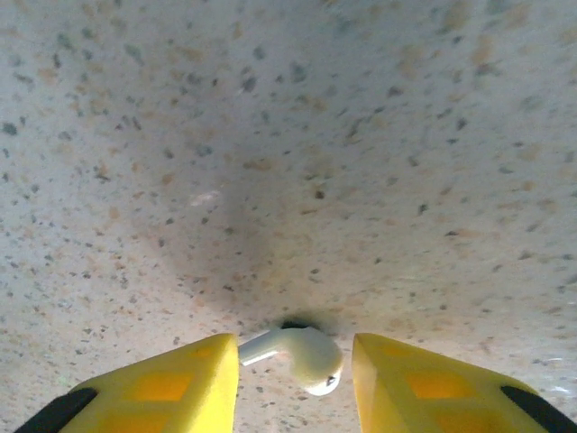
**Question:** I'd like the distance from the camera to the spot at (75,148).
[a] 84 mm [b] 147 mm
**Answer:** [a] 84 mm

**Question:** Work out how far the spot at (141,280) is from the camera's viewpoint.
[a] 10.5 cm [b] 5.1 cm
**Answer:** [a] 10.5 cm

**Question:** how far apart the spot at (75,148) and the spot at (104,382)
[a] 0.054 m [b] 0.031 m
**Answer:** [a] 0.054 m

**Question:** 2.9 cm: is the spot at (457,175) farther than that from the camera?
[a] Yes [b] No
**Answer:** [a] Yes

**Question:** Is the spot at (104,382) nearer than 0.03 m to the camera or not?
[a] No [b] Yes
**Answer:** [a] No

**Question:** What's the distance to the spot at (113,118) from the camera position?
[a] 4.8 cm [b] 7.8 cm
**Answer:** [b] 7.8 cm

